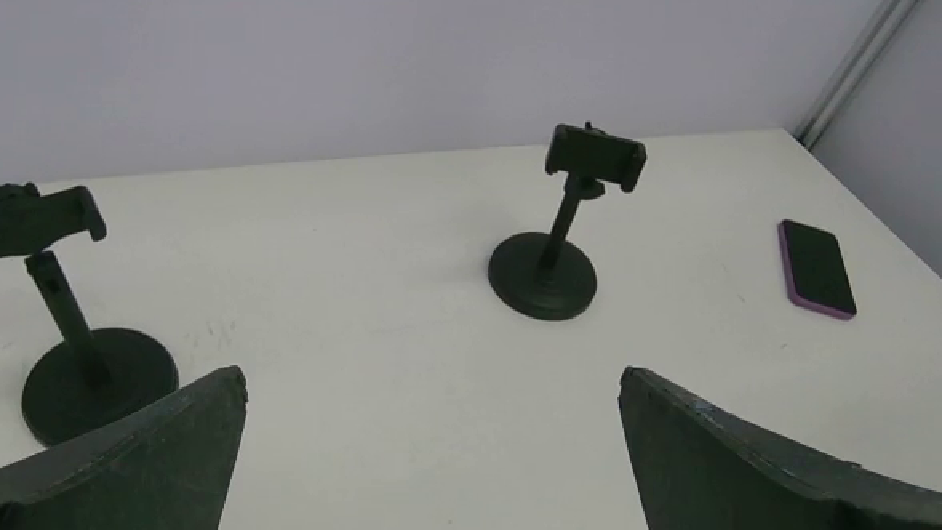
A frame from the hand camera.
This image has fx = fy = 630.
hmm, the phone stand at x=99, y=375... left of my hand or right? Left
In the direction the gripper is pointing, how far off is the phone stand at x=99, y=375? ~179mm
